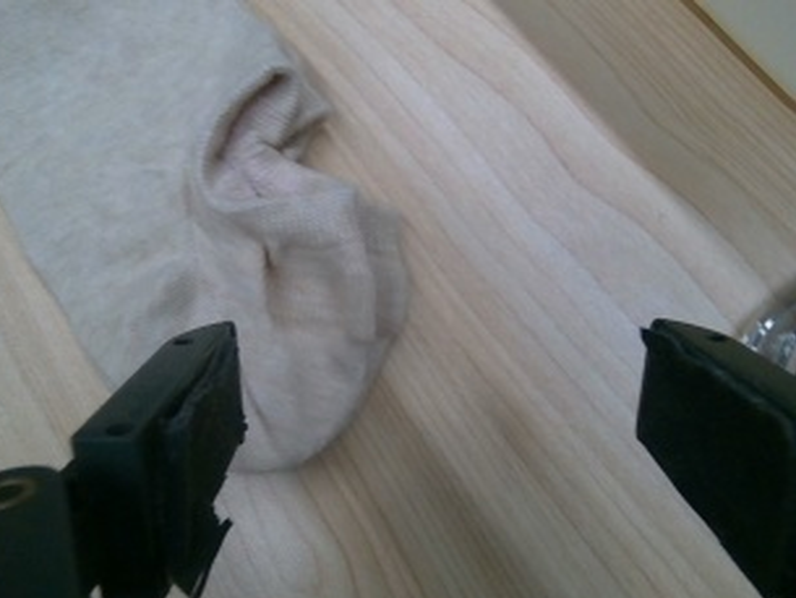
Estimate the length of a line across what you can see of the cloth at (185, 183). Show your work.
Real span: about 8.8 cm
Edge pixels: (41, 272), (323, 99)
Span in pixels = sqrt((323 - 41)^2 + (272 - 99)^2) = 331 px
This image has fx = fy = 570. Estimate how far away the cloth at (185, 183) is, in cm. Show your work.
Depth = focal length * real span / span in pixels = 570 * 8.8 / 331 = 15.2 cm
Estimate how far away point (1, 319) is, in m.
0.146
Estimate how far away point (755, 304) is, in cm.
13.8
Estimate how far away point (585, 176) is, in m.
0.147
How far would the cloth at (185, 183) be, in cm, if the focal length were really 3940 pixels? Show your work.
Depth = focal length * real span / span in pixels = 3940 * 8.8 / 331 = 104.7 cm
